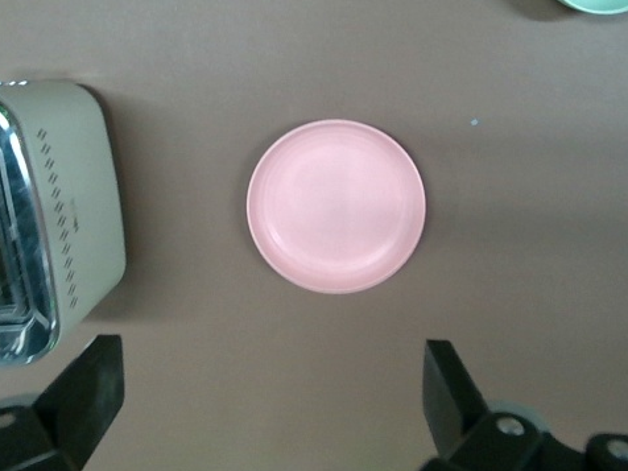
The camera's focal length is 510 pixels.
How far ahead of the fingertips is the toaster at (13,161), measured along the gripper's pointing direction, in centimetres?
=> approximately 26.1 centimetres
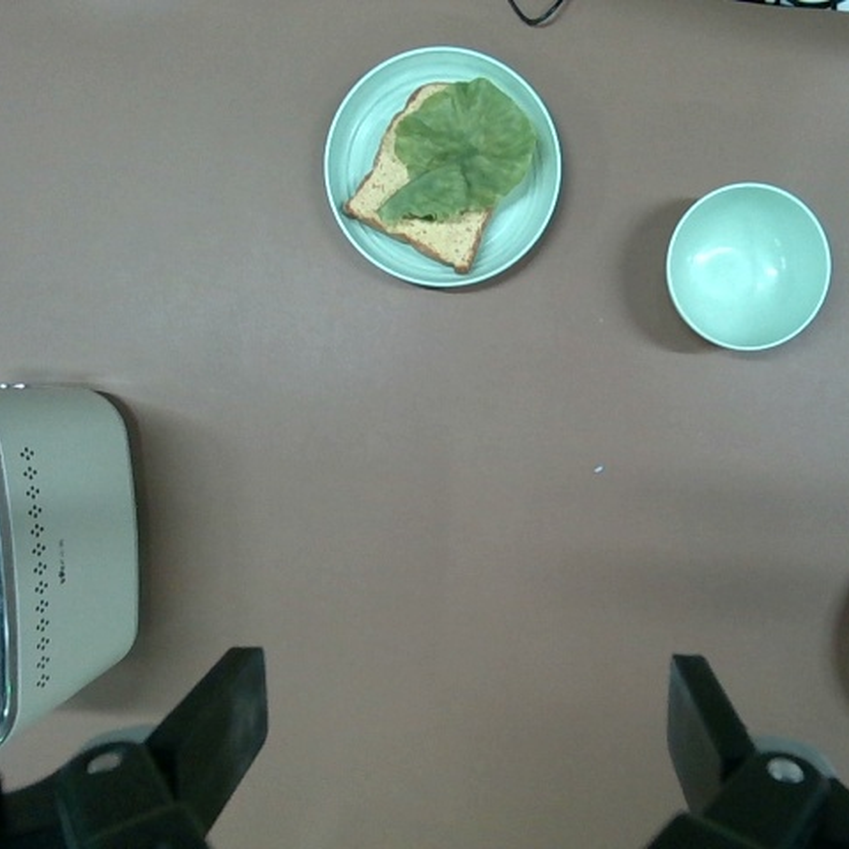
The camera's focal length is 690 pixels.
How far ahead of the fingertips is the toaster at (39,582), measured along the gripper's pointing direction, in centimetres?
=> approximately 29.8 centimetres
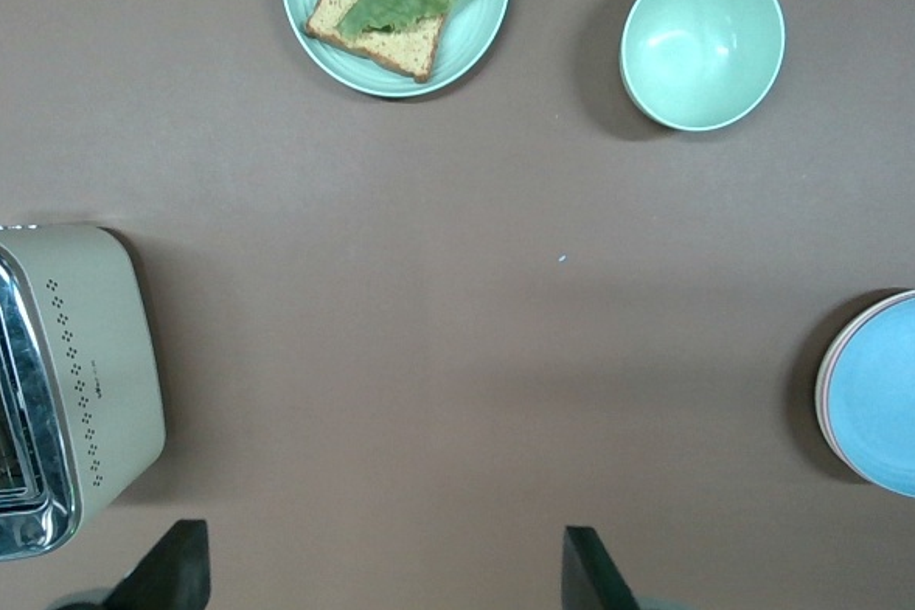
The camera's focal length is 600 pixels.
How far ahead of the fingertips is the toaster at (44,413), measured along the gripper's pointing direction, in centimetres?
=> approximately 27.1 centimetres
